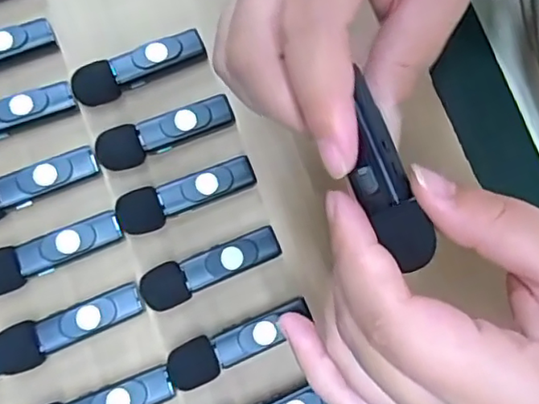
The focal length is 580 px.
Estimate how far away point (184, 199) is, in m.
0.27
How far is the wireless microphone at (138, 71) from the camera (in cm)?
28.1
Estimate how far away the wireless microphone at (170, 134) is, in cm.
27.6
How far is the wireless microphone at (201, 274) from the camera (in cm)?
26.5
